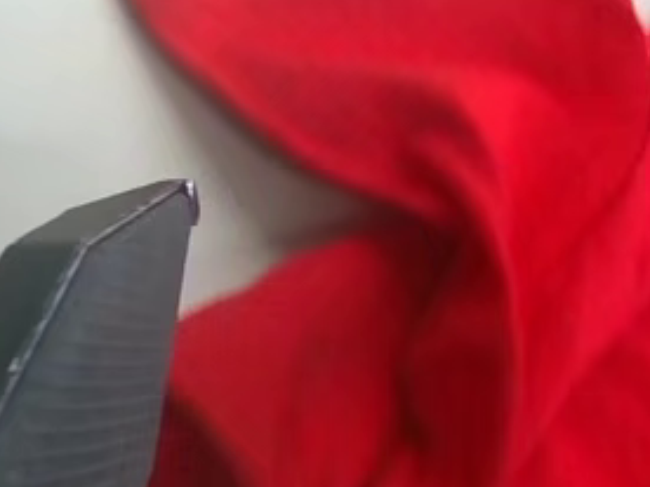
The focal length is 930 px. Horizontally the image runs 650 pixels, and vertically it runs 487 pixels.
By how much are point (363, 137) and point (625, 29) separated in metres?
0.082

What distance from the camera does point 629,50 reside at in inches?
7.72

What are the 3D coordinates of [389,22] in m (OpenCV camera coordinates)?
(0.013, -0.043, 0.177)

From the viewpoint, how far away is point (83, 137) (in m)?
0.141

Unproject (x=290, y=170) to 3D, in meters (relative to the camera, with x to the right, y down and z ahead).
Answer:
(-0.005, -0.012, 0.152)

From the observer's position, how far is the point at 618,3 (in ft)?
0.660

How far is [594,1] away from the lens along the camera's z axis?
7.87 inches

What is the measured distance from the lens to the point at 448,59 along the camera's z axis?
17.7cm

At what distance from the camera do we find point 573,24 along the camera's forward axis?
0.196 metres

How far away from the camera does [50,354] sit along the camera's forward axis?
0.069m

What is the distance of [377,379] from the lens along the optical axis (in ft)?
0.418

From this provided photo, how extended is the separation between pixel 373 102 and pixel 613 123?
0.194 feet

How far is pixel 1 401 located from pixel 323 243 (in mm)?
83

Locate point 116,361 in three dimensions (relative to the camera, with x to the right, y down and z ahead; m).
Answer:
(-0.017, 0.009, 0.078)

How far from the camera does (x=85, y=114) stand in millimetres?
143
